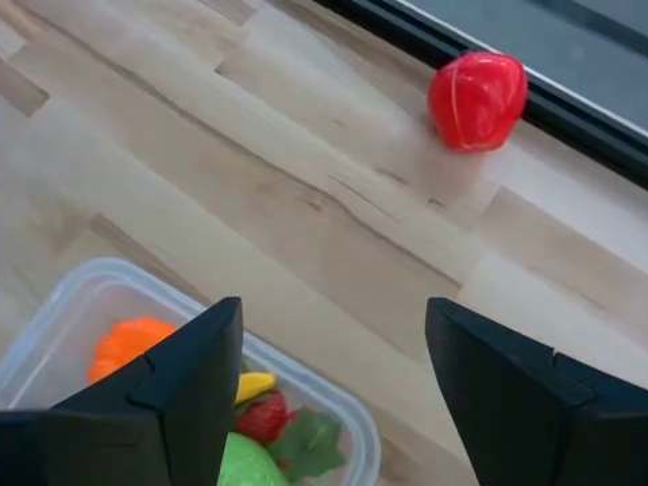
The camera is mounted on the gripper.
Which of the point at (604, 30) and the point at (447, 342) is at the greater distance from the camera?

The point at (604, 30)

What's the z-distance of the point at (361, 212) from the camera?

29.1 centimeters

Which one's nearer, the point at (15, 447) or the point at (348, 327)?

The point at (15, 447)

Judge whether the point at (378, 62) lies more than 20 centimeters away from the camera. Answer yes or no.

Yes

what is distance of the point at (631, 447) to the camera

5.2 centimeters

